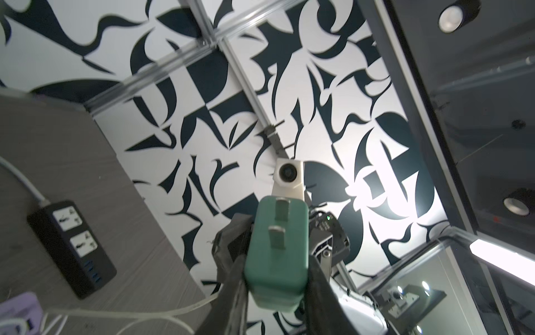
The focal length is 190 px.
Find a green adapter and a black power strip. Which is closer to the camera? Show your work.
Green adapter: at (275, 271), depth ≈ 8.0 cm
Black power strip: at (58, 224), depth ≈ 31.3 cm
Compare the depths: 8.0 < 31.3
Answer: green adapter
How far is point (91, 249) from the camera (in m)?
0.34
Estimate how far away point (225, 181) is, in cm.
66.4
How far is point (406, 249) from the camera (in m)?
0.78
